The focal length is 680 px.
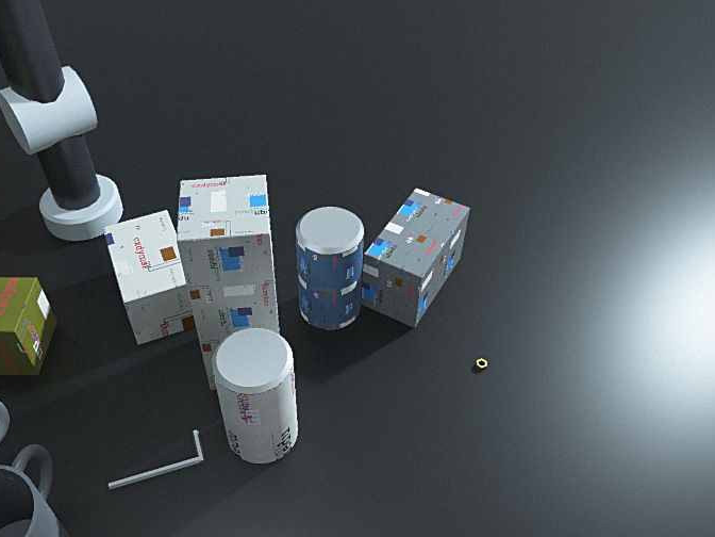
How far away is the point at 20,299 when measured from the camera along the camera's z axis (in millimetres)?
644

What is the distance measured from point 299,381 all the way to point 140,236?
0.232 meters

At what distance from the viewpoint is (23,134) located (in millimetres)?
686

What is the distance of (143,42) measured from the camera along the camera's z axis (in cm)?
113.8

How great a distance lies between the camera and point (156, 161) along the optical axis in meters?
0.914

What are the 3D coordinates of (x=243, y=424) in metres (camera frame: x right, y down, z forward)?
(-0.096, 0.130, 0.562)

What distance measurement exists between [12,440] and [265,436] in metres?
0.251

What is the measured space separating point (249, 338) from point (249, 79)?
0.621 meters

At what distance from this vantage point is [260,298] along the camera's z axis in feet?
1.893

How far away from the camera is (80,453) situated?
0.613m

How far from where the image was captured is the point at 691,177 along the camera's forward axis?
0.916m

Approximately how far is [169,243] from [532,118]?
0.571m

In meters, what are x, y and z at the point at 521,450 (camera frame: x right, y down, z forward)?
(0.150, 0.167, 0.634)

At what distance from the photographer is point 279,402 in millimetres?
551

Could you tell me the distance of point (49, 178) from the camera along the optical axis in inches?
29.88

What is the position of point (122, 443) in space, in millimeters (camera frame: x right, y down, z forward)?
(-220, 164, 622)

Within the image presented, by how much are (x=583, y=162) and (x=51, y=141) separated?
2.196 ft

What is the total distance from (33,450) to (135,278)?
0.656 ft
